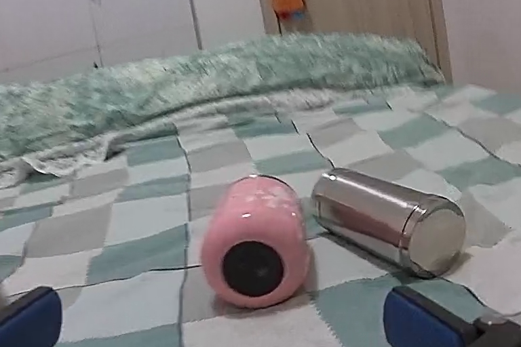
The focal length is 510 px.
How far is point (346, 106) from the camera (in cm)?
97.9
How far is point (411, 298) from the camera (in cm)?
12.5
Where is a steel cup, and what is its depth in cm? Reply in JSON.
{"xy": [391, 221], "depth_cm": 38.3}
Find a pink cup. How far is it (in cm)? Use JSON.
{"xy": [258, 243], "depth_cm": 36.3}
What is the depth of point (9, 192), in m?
0.88
